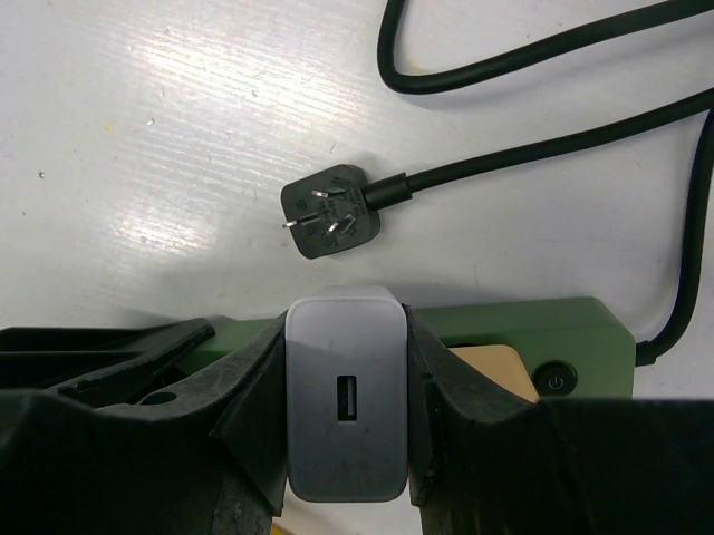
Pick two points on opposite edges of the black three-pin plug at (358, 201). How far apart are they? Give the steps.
Actual size ~ 5.3 cm
Endpoints: (286, 227), (405, 185)
Apparent size = sqrt((405 - 286)**2 + (227 - 185)**2) = 126 px
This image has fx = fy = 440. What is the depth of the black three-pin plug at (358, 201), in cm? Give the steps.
Distance = focal length * actual size / apparent size = 440 * 5.3 / 126 = 18.5 cm
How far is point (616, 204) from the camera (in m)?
0.19
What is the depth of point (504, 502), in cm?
4.6
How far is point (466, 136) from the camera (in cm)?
18.6
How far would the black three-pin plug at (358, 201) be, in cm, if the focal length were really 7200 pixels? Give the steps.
Distance = focal length * actual size / apparent size = 7200 * 5.3 / 126 = 302.9 cm
